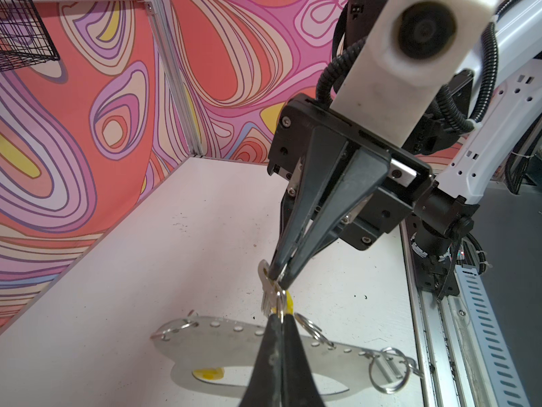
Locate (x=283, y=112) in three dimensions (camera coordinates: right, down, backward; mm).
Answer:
(8, -53, -141)

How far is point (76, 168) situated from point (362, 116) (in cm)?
66.4

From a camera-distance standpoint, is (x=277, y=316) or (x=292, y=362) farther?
(x=277, y=316)

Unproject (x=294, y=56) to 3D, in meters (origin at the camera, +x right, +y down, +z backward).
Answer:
(0.066, -0.382, -0.623)

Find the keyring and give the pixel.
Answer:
(391, 370)

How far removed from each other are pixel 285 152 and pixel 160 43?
0.772 metres

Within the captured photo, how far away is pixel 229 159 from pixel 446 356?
81.9 centimetres

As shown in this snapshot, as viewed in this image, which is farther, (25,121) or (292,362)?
(25,121)

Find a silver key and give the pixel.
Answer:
(265,294)

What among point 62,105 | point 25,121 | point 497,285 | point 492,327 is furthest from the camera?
point 62,105

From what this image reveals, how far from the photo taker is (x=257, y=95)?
725mm

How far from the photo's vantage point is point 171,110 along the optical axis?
2.631ft

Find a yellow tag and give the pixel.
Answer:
[289,304]

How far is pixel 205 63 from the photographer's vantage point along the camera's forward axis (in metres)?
0.719

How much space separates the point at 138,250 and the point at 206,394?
345 millimetres

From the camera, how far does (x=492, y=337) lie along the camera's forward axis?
0.353 metres

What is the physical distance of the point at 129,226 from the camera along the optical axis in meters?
0.622

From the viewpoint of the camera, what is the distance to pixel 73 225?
0.565 m

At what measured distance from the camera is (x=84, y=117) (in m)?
0.558

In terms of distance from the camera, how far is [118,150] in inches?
25.47
